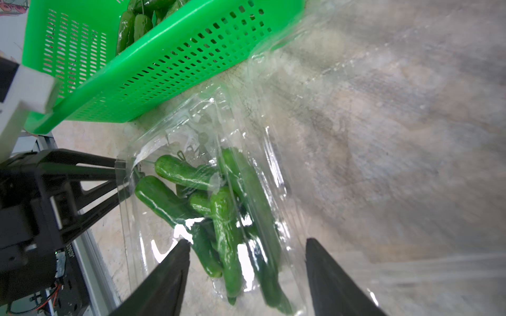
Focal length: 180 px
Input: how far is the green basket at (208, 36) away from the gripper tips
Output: It's 14.9 centimetres.
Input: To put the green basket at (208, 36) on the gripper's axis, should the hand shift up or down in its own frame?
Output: It's up in the gripper's frame.
